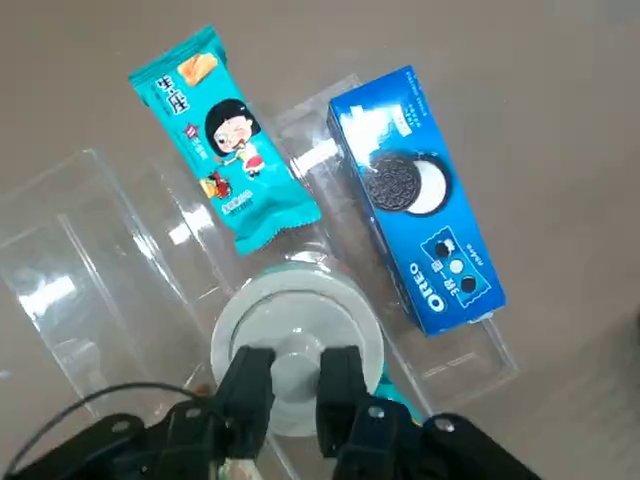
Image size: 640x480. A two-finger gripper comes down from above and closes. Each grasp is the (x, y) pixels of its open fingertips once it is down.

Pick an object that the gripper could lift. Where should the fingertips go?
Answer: [[187, 181], [281, 123]]

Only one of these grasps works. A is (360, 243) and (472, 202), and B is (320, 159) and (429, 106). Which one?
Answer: A

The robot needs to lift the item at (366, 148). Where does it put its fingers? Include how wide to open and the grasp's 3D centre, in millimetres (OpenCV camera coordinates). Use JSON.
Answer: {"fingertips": [[356, 233], [464, 184]], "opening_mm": 89, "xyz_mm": [65, -26, 288]}

